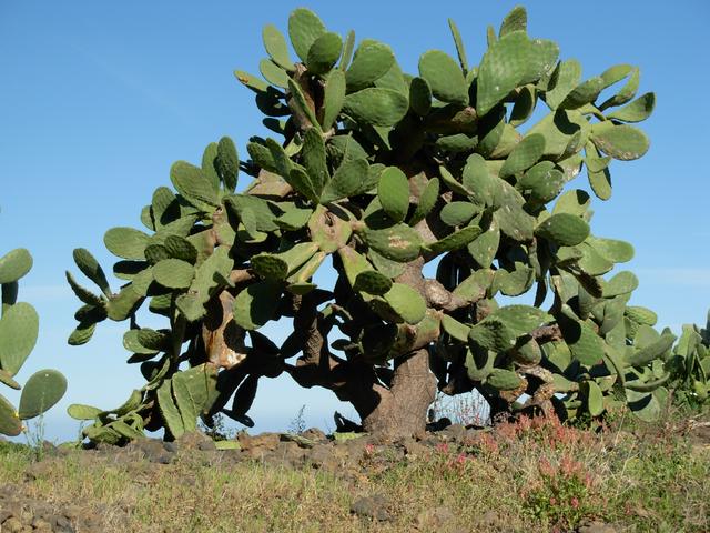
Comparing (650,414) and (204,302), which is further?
(650,414)

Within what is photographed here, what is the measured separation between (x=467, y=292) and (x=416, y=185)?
971 mm

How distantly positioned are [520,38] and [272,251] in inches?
101

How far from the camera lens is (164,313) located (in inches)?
320

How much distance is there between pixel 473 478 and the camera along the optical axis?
20.5 feet

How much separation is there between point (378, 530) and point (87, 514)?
1.60 meters

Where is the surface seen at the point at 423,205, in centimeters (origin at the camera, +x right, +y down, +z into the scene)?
(51, -45, 739)

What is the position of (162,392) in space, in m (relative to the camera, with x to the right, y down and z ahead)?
(-1.50, 0.98, 7.64)

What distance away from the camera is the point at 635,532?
5.54 m

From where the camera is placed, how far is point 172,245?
7496mm

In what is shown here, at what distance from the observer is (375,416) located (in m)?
8.30

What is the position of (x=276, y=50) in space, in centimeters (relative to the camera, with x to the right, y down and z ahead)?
(-66, -181, 827)

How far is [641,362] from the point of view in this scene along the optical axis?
9133 millimetres

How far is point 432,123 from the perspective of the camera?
25.8 feet

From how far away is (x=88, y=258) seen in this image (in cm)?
818

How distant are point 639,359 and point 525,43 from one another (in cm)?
325

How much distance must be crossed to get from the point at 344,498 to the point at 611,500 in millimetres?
1591

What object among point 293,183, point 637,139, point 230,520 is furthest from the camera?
point 637,139

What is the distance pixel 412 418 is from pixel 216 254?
85.1 inches

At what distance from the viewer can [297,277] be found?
23.2 feet

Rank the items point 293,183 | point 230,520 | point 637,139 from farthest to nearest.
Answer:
1. point 637,139
2. point 293,183
3. point 230,520

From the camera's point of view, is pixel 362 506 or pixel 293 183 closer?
pixel 362 506

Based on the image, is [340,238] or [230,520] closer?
[230,520]
